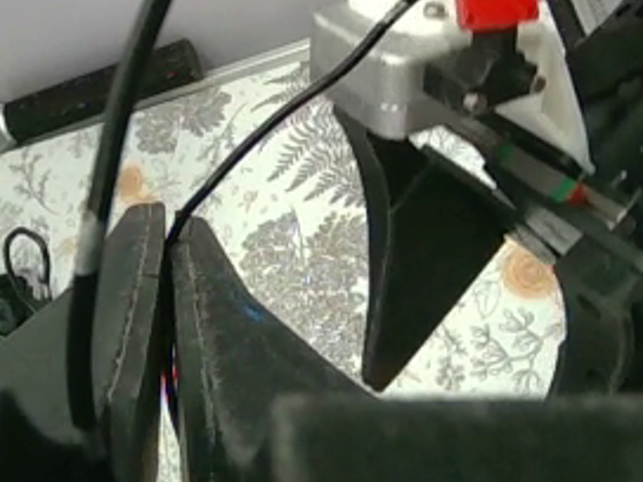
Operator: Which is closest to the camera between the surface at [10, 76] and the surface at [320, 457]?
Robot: surface at [320, 457]
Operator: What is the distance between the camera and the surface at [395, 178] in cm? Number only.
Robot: 32.3
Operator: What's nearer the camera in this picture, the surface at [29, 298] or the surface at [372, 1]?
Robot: surface at [372, 1]
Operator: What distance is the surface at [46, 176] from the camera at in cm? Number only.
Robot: 79.6
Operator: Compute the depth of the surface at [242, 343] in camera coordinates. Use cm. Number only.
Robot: 9.2
